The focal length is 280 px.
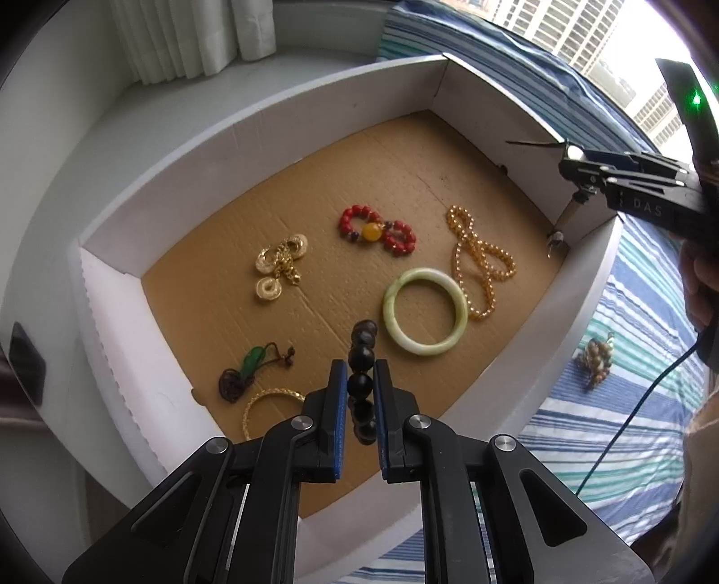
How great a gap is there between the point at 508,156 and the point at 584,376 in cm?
28.7

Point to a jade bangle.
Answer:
(425,316)

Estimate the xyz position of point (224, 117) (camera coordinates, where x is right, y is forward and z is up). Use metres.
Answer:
(-0.183, 0.295, 0.249)

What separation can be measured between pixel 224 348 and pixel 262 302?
5.1cm

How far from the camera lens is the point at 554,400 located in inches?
9.01

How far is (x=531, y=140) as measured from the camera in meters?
0.24

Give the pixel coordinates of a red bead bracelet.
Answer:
[377,229]

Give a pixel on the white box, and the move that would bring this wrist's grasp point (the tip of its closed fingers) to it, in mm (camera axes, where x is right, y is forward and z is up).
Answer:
[252,121], offset (-84, 51, 178)

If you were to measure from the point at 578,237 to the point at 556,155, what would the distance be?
0.11 meters

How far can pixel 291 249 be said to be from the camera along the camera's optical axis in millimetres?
240

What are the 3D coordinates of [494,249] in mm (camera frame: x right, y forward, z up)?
(143, 258, 49)

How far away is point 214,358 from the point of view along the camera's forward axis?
8.13 inches

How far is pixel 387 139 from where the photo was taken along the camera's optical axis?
0.960ft

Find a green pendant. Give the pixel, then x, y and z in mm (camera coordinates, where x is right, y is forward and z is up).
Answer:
(252, 364), at (-82, 206, -53)

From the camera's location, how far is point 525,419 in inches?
5.05

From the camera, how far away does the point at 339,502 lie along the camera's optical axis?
0.18m

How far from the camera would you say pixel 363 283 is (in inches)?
9.34

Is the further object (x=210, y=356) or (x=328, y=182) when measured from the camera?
(x=328, y=182)

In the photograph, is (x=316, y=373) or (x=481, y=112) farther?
(x=481, y=112)

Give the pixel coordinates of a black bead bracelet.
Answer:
[363, 359]

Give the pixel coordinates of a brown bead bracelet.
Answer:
[595,359]

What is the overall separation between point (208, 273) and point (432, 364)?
0.693ft

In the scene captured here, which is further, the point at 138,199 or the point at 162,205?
the point at 162,205
